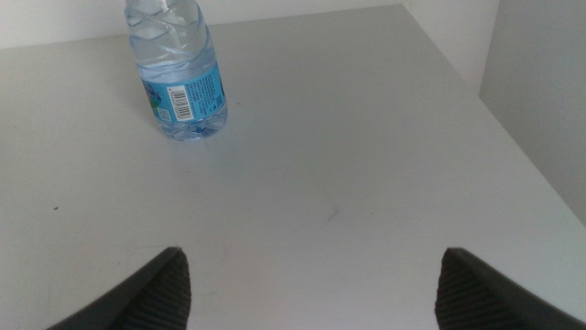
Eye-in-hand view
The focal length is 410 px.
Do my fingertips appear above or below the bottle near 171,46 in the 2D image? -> below
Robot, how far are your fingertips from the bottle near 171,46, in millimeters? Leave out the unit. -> 265
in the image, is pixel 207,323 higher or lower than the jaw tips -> lower
